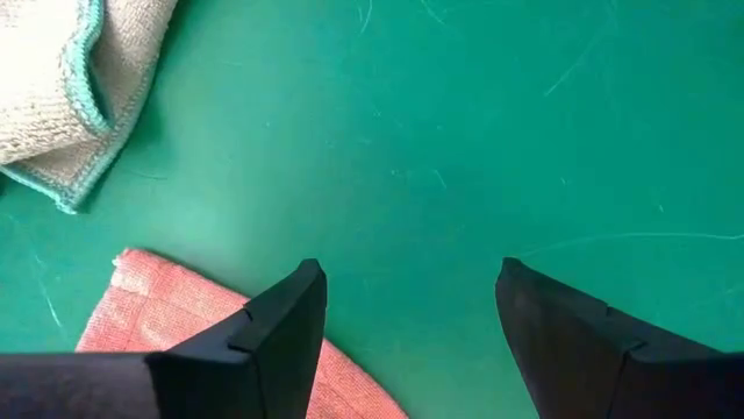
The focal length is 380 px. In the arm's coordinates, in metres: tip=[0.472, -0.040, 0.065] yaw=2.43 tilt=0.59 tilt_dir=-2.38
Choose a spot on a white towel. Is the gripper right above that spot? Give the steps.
White towel: pixel (78, 44)
Where the gripper would land: (391, 287)
Gap right in the picture ≈ -0.107 m
Gap up in the picture ≈ 0.075 m
Picture right, in the arm's axes = (cos(yaw), sin(yaw)) = (cos(2.43), sin(2.43)) = (-0.757, 0.653)
Picture up, in the arm's axes = (-sin(yaw), cos(yaw)) = (-0.653, -0.757)
Move = gap right × picture right + gap up × picture up = -0.107 × (-0.757, 0.653) + 0.075 × (-0.653, -0.757) = (0.032, -0.127) m
New position = tip + move = (0.472, -0.040) + (0.032, -0.127) = (0.504, -0.167) m
Distance to move = √(0.032² + (-0.127)²) = 0.131 m
Lined up (within 0.02 m)? 0.131 ≥ 0.02, so no
